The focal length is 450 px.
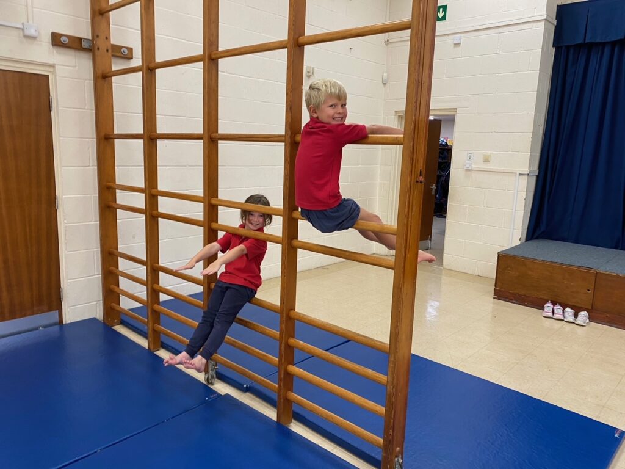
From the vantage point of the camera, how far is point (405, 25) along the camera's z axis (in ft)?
5.65

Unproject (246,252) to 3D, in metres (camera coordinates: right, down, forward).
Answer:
(-0.36, 0.10, 2.44)

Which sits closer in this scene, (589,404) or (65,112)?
(589,404)

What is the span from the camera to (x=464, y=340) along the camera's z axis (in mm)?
3611

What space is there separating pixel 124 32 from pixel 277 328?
267cm

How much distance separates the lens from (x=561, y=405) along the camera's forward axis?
270 cm

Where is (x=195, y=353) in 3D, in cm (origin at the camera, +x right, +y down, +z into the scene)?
(-65, 66, 250)

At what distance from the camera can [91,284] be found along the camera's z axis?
364 cm

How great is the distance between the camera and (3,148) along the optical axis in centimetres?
315

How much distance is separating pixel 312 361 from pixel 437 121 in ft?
17.0

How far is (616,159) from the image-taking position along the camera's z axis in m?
4.86

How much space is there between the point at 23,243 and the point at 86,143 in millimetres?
880

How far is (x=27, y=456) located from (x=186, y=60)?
7.19 feet

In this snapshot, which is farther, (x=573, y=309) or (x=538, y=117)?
(x=538, y=117)

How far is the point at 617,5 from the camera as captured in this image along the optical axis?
15.1 ft

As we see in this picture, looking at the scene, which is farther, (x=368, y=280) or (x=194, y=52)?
(x=368, y=280)

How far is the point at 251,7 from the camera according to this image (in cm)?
452

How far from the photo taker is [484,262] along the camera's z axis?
5543mm

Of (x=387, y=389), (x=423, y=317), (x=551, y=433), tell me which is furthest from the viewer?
(x=423, y=317)

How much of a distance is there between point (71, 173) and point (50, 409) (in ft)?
5.90

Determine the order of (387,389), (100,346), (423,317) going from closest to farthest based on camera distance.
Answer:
(387,389) → (100,346) → (423,317)

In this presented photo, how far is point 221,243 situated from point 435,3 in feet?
5.30

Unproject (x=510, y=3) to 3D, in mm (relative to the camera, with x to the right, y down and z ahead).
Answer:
(2237, -2602, 5070)
